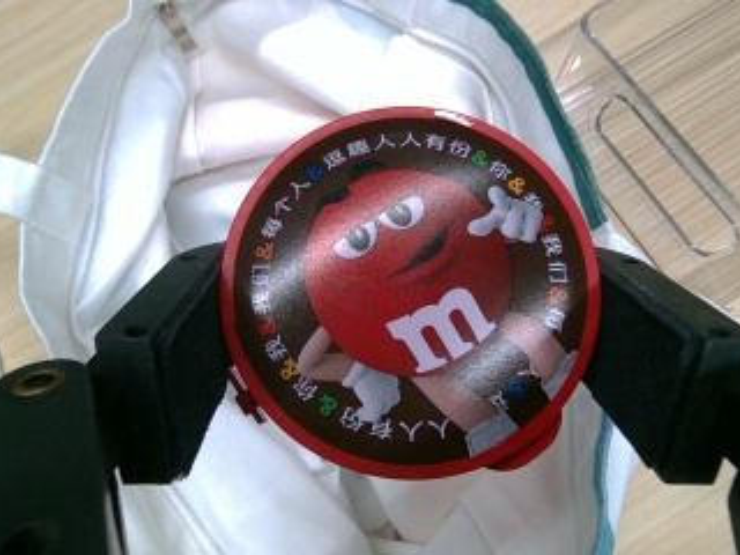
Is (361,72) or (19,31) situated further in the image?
(19,31)

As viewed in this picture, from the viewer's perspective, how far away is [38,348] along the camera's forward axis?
28.5cm

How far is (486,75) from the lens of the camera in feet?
0.80

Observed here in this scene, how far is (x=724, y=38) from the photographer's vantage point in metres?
0.30

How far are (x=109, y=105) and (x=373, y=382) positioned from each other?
0.724ft

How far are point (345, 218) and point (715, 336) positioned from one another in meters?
0.06

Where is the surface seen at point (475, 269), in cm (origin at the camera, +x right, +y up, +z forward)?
(1.6, 0.1, 7.9)

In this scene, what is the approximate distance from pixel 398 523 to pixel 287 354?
0.18m

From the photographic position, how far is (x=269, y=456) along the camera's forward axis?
8.10 inches

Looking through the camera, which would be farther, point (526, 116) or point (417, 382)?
point (526, 116)

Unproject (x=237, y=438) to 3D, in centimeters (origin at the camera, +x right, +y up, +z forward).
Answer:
(-5.5, -6.6, 20.7)

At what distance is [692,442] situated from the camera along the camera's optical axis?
7.2 centimetres

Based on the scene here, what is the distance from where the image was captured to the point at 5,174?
0.643 ft

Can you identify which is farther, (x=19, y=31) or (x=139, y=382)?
(x=19, y=31)

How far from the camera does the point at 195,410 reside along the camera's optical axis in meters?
0.08

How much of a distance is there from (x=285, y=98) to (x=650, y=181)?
0.694 feet

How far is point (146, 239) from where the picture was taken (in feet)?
0.79

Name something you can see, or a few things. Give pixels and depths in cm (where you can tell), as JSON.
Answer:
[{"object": "round red candy tin", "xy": [408, 287], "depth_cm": 7.8}, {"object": "clear plastic tray", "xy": [715, 151]}, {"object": "white tote bag", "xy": [262, 119], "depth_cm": 27.8}]
